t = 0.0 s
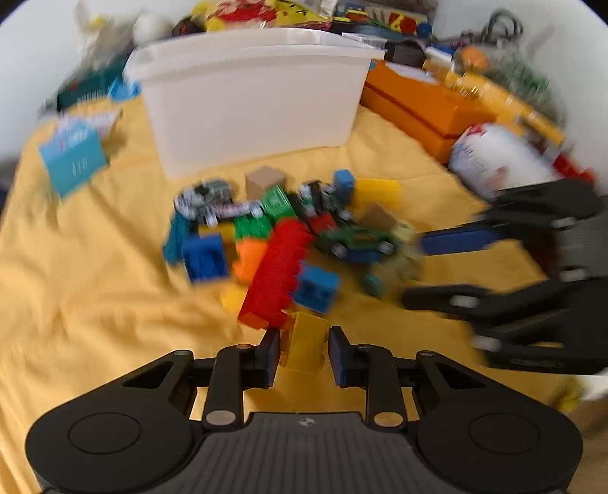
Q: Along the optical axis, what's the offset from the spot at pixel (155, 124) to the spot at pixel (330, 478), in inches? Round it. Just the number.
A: -7
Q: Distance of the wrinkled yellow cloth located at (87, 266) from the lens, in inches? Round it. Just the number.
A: 8
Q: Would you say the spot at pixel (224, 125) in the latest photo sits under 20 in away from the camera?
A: yes
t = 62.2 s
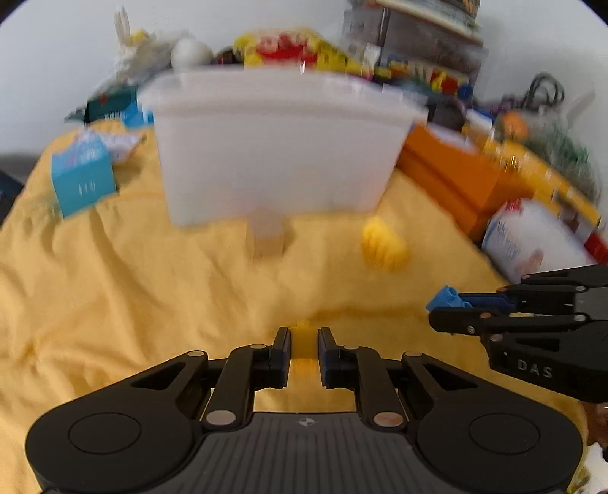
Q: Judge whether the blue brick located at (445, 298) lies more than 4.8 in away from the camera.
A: yes
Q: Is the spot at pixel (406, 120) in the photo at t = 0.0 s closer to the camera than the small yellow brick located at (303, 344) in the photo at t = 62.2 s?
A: no
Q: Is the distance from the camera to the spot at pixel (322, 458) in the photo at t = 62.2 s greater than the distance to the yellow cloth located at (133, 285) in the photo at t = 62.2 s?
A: no
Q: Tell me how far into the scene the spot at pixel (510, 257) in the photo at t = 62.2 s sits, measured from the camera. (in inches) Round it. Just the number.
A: 12
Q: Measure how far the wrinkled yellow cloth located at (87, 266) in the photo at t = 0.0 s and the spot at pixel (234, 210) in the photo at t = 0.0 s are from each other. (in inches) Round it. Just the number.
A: 6
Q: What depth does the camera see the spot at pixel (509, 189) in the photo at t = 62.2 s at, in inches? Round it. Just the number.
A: 11
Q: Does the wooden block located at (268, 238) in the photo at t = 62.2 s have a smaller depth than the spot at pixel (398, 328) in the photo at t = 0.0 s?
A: no
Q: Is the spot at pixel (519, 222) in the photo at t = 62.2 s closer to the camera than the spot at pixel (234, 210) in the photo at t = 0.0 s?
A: no
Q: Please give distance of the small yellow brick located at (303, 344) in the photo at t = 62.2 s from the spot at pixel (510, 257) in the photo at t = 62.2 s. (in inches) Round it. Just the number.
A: 12
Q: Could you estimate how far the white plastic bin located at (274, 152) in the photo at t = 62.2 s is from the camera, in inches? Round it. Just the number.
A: 9
